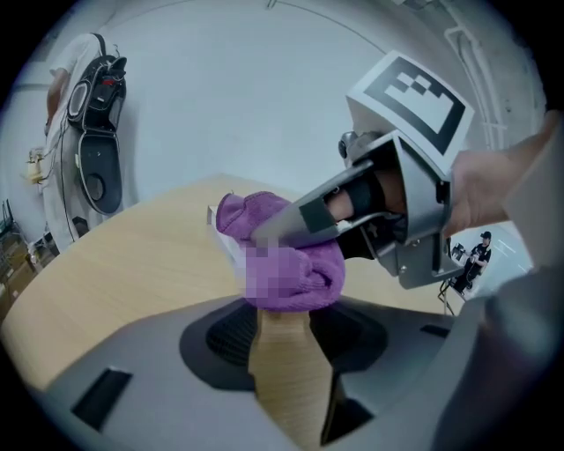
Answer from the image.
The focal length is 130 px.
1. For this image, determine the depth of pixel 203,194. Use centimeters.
about 33.8cm
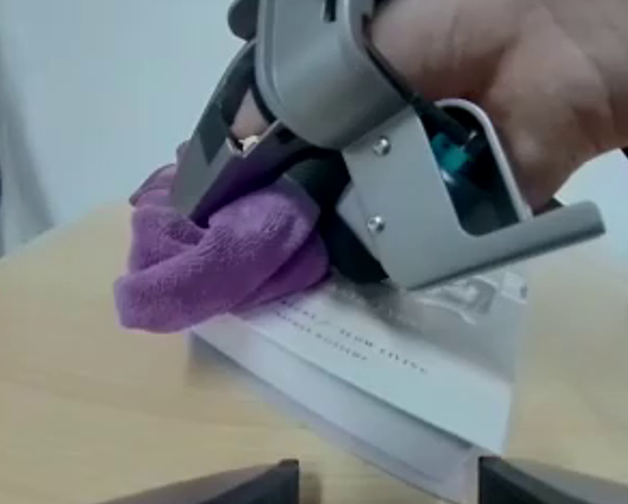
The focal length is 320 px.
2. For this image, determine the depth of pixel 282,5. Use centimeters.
about 10.6cm
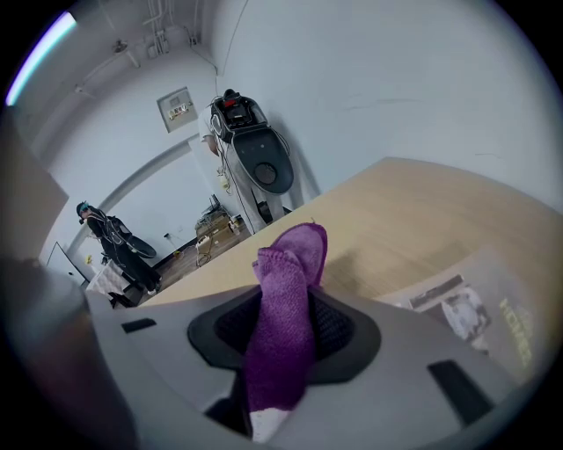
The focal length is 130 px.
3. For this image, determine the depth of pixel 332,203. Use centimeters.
about 29.7cm
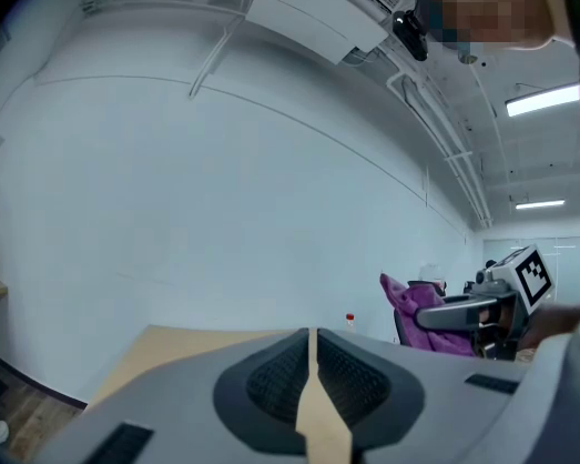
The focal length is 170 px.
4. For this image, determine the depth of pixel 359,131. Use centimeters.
about 128.0cm
